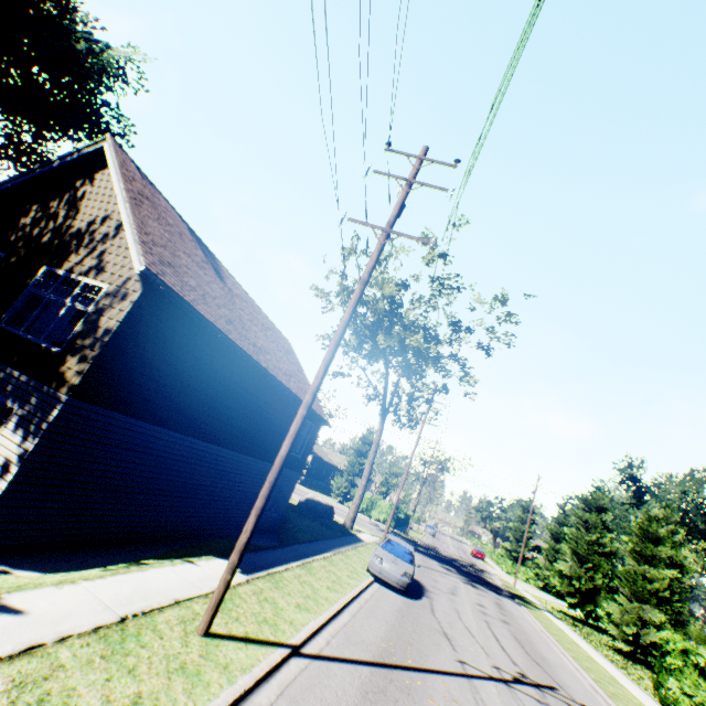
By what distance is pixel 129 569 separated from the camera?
7000 millimetres

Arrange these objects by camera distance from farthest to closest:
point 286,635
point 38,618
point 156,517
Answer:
point 156,517 → point 286,635 → point 38,618

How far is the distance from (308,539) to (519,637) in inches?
417

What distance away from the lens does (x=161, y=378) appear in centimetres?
1029

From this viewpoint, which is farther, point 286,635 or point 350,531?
point 350,531

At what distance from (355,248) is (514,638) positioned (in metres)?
25.6

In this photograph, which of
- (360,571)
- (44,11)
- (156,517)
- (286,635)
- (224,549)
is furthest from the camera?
(44,11)

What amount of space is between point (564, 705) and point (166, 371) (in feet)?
49.7

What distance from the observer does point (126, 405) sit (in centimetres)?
948

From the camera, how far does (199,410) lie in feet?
39.5

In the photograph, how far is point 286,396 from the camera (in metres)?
17.2

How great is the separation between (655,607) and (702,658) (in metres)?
10.8

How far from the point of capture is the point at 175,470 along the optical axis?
38.8 ft

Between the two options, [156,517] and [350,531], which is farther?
[350,531]

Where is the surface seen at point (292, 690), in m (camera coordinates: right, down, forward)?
(-0.98, 5.51, 5.77)

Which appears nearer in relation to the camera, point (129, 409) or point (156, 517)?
point (129, 409)

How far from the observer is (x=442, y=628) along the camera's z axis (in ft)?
41.0

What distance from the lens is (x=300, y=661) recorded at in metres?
6.68

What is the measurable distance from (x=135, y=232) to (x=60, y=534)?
7866 millimetres

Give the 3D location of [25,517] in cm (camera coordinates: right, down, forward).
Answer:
(-738, 372, 796)

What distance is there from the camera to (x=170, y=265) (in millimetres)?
10367

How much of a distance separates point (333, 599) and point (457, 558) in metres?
37.6

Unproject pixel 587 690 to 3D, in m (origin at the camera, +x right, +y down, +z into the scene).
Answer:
(8.48, 12.19, 12.77)
